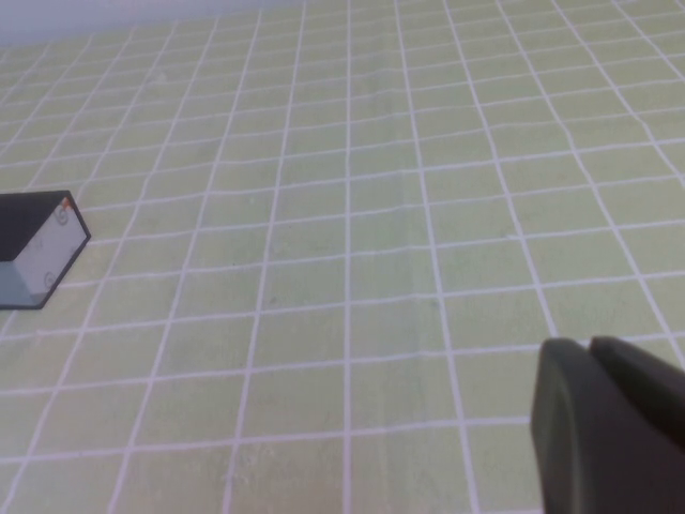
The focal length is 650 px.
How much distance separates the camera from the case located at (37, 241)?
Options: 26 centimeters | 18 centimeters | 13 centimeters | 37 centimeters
37 centimeters
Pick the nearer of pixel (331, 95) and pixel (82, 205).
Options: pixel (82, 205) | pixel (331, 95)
pixel (82, 205)
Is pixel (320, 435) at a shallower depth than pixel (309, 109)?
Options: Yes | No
Yes
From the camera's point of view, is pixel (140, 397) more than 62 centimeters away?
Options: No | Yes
No
